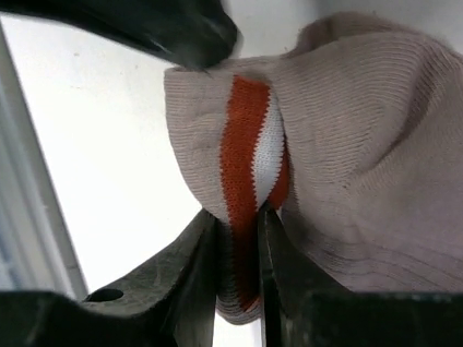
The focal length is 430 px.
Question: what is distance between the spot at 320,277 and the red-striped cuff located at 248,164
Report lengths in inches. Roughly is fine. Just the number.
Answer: 2

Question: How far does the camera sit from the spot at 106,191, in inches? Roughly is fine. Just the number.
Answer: 8

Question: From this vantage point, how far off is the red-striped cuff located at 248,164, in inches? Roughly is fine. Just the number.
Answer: 5

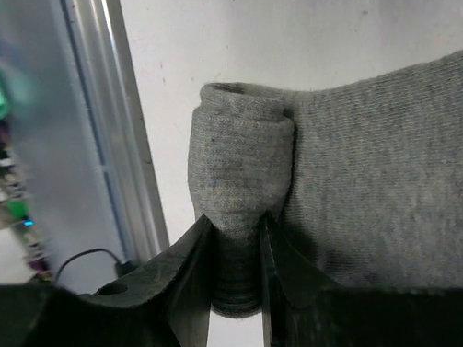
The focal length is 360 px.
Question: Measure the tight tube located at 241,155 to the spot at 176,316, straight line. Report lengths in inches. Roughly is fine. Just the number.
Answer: 3

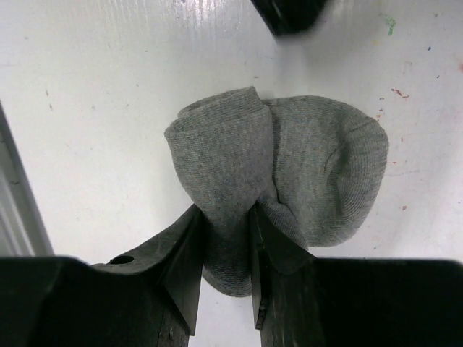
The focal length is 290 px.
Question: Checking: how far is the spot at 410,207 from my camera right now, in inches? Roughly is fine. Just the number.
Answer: 6

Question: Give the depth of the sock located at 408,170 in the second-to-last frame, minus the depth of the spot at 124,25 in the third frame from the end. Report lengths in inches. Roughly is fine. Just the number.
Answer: 1

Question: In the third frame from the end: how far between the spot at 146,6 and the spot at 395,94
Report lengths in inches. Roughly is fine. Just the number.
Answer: 3

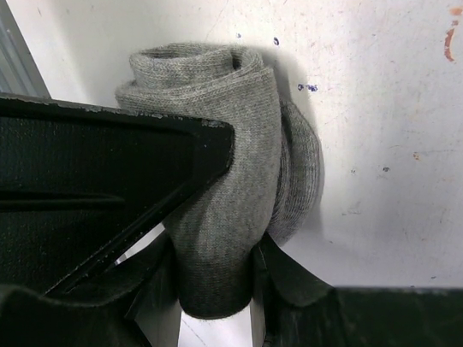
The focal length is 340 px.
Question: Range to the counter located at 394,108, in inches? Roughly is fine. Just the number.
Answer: 3

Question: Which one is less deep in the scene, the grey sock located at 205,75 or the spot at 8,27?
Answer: grey sock located at 205,75

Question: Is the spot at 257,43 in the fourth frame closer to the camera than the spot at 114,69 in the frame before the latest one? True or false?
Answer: true

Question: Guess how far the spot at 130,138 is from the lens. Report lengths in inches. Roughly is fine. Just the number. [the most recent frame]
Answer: 3

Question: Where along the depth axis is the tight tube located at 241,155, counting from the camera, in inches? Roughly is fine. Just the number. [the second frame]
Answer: 5

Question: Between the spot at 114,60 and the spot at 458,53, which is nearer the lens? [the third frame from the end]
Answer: spot at 458,53

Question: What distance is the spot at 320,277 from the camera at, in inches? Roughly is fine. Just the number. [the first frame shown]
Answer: 3

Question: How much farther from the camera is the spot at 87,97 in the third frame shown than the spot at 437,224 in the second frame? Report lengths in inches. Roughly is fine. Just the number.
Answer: 2

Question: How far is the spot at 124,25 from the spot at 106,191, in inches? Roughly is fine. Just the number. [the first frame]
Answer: 6

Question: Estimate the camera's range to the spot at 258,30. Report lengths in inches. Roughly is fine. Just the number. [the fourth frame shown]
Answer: 4

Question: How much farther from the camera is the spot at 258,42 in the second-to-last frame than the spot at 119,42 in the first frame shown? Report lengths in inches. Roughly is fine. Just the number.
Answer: 2

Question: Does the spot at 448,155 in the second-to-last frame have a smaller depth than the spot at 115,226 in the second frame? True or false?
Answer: true

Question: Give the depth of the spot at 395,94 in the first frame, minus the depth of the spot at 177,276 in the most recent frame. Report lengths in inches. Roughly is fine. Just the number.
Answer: 1

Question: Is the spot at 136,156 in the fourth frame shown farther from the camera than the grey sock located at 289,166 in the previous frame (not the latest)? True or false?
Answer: false

